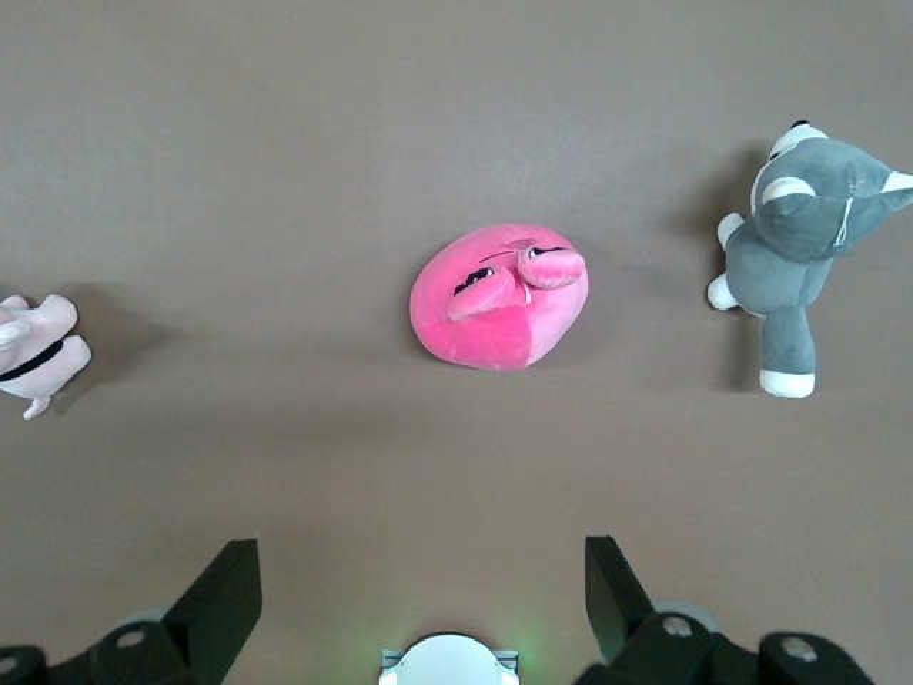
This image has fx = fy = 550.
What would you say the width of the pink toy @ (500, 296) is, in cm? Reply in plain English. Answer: Measured across, the pink toy @ (500, 296) comes to 18.2 centimetres.
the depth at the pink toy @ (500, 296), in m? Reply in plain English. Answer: From where the picture was taken, the pink toy @ (500, 296) is about 0.492 metres away.
